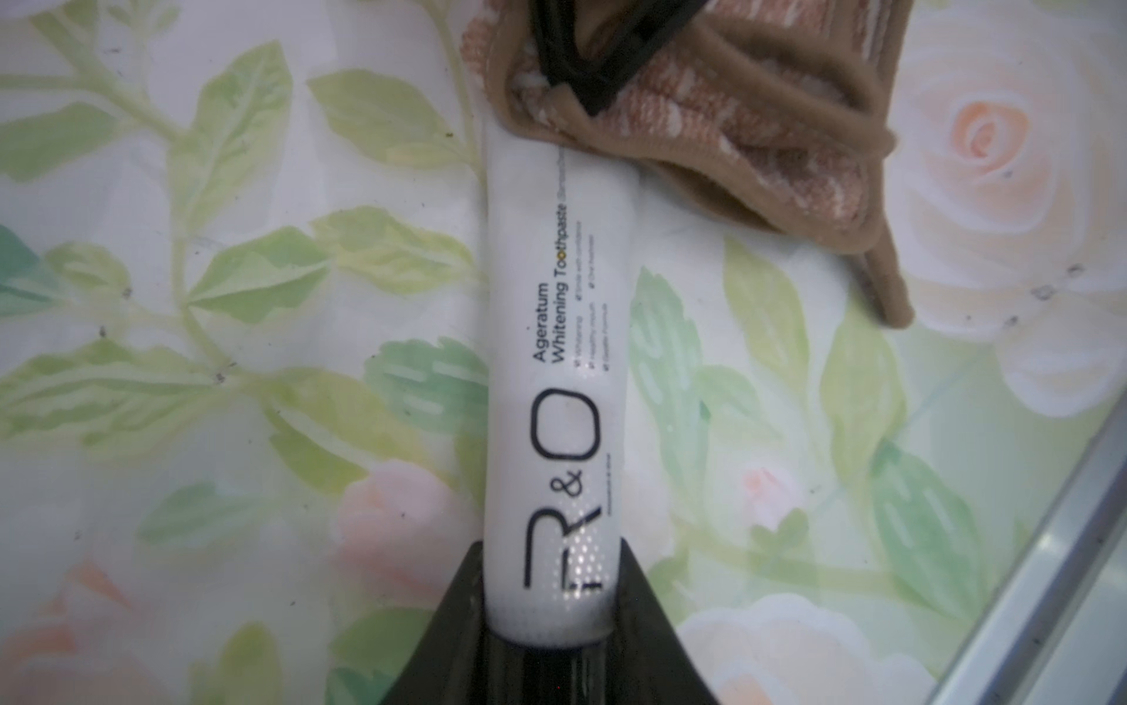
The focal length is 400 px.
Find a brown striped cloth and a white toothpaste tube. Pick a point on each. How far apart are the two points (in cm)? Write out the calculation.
Brown striped cloth: pixel (731, 152), depth ≈ 9.8 cm
White toothpaste tube: pixel (557, 366), depth ≈ 8.9 cm
Offset in the image plane ≈ 6.5 cm
Depth offset = 9.8 - 8.9 = 0.9 cm
Total distance = sqrt(offset in the image plane^2 + depth offset^2) = sqrt(6.5^2 + 0.9^2) = 6.6 cm
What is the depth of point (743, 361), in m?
0.112
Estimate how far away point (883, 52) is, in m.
0.100
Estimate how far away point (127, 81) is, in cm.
11.1
